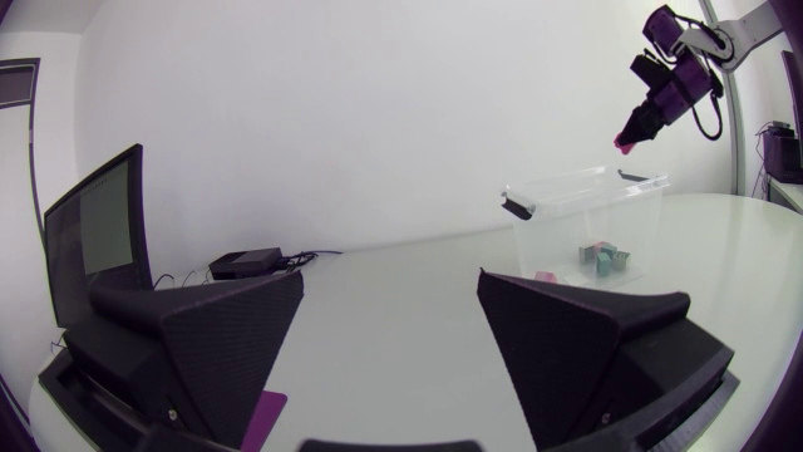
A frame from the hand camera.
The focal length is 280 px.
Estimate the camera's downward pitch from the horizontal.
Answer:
16 degrees
